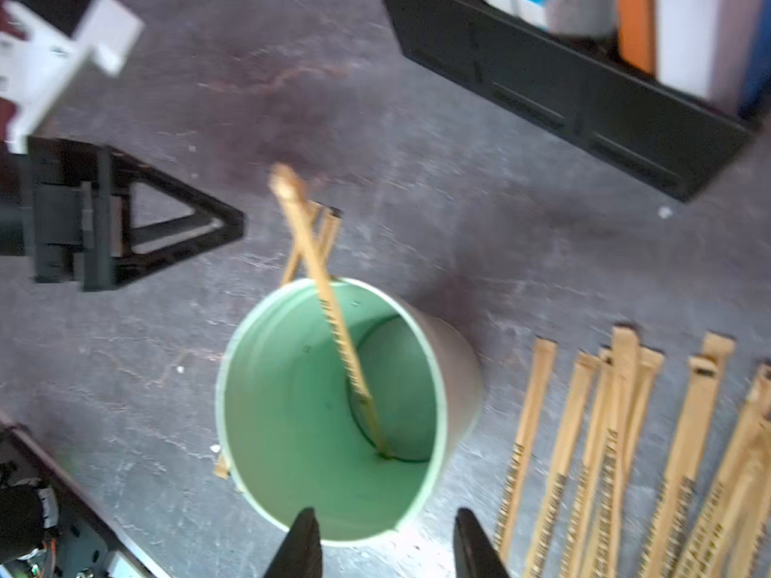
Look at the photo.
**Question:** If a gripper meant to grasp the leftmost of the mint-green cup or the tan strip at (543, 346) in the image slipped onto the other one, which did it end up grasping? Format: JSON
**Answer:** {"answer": "the tan strip"}

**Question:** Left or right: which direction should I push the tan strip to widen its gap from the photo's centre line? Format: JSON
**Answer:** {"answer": "right"}

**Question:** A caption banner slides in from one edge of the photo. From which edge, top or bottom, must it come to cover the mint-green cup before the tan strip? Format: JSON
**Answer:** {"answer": "bottom"}

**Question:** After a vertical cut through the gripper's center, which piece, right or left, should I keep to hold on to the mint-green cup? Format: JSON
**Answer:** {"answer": "left"}

